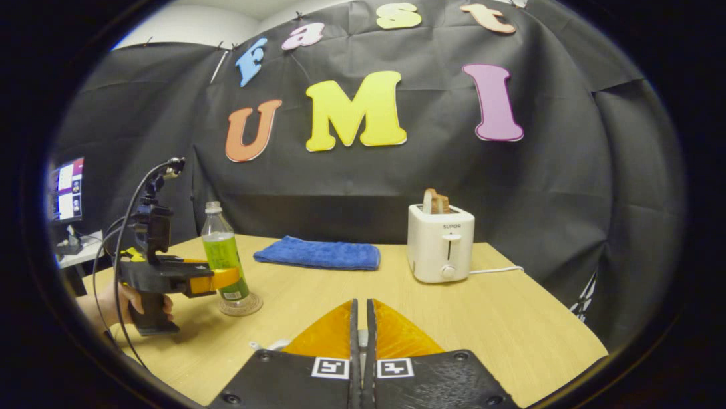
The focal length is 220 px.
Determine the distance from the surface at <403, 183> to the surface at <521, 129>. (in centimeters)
41.8 cm.
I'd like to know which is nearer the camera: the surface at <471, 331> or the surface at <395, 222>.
The surface at <471, 331>.
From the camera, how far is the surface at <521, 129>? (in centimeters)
45.0 cm.
